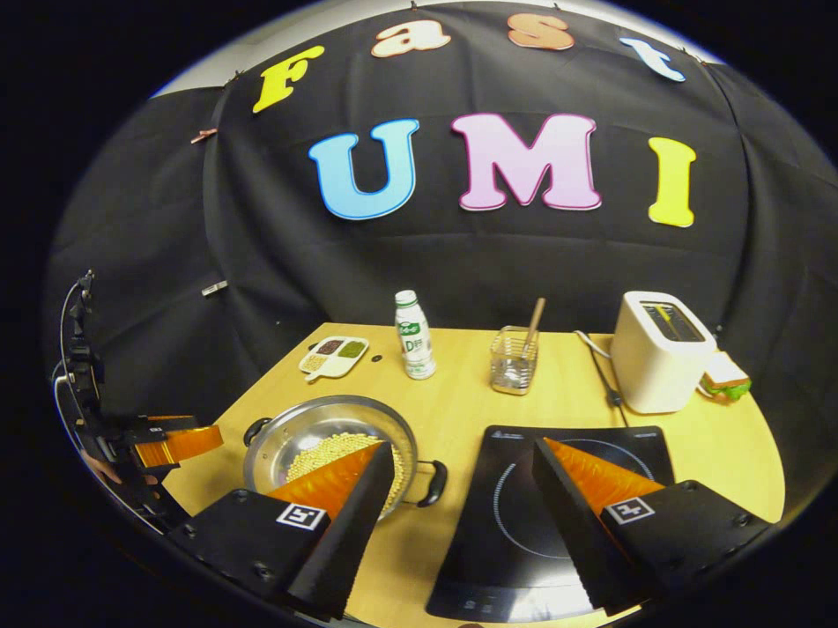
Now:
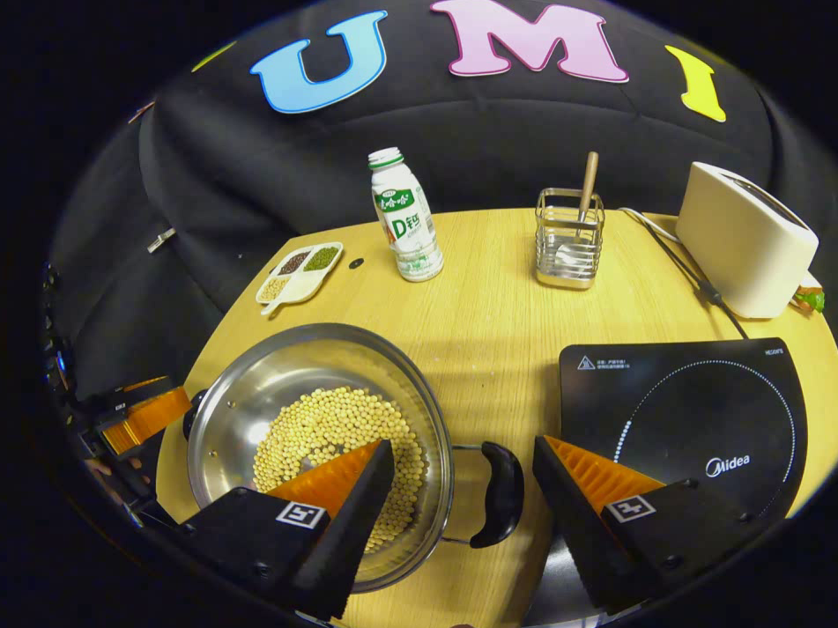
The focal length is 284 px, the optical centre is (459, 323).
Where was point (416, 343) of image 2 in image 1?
[409, 417]
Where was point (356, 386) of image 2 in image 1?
[370, 434]
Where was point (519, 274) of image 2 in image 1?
[482, 382]
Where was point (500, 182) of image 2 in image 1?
[489, 305]
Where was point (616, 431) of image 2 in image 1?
[505, 470]
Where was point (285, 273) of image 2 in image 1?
[323, 353]
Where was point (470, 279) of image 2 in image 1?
[450, 382]
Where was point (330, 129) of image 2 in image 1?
[366, 240]
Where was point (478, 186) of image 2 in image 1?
[472, 307]
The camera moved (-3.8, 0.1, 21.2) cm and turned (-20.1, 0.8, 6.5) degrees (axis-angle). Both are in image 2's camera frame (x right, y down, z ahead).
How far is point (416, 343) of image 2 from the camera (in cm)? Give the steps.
Match in image 1: (409, 417)
Lens distortion: too large to triangulate
Depth ≈ 31.9 cm
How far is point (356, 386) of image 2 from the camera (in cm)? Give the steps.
Match in image 1: (370, 434)
Lens distortion: too large to triangulate
Depth ≈ 25.4 cm
